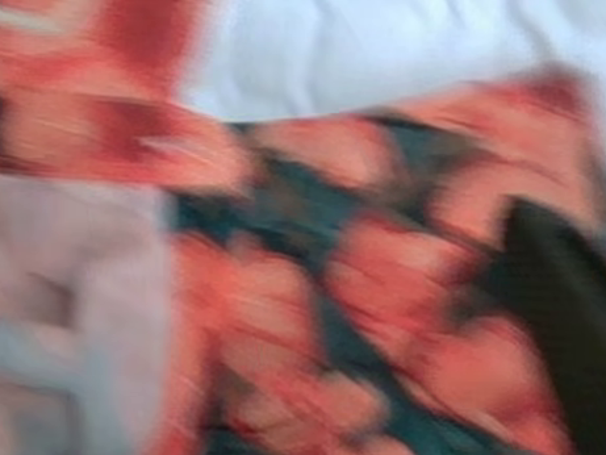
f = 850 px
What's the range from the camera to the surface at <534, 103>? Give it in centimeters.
40.0 centimetres
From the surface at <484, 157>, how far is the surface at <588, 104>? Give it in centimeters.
4.8 centimetres
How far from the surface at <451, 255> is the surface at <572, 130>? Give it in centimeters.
7.5 centimetres
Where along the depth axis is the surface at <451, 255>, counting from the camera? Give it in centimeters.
39.8 centimetres
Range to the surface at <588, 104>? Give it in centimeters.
39.2 centimetres
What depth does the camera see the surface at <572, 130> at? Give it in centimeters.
39.3 centimetres
